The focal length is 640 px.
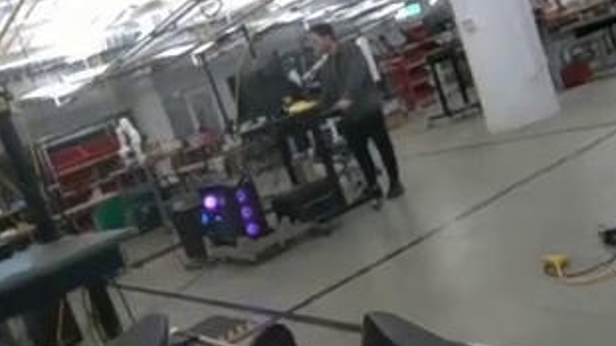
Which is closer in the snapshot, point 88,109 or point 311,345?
point 311,345

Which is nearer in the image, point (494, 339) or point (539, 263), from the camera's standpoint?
point (494, 339)

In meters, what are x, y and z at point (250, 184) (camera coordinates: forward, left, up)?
(4.758, 0.438, -0.092)

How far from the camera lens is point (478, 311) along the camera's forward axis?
2.83 m

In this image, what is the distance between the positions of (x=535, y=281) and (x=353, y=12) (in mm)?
3703

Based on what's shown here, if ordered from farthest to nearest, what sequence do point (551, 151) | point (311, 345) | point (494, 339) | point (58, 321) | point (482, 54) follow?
point (482, 54), point (551, 151), point (58, 321), point (311, 345), point (494, 339)

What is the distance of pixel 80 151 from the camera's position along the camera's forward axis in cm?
516.1

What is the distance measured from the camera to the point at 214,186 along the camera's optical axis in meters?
4.82

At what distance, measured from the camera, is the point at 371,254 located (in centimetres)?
398.7

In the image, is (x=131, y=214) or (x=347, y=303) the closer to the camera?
(x=347, y=303)

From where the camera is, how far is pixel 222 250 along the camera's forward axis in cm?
494.9

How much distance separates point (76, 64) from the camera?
16.850ft

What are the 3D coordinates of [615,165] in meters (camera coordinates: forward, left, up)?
(4.324, -1.865, 0.034)

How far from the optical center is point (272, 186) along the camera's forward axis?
518.1cm

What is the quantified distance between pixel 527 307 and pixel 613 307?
310mm

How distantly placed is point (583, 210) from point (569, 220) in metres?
0.15

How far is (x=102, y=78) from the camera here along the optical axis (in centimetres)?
524.8

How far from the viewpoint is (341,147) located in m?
5.29

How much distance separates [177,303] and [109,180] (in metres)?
1.51

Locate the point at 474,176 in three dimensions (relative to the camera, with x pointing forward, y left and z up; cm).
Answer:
(509.0, -121.6, -4.3)

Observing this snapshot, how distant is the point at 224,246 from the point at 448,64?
9.486 ft

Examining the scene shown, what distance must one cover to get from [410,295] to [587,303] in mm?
817

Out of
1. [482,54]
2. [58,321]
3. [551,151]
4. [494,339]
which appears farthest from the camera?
[482,54]
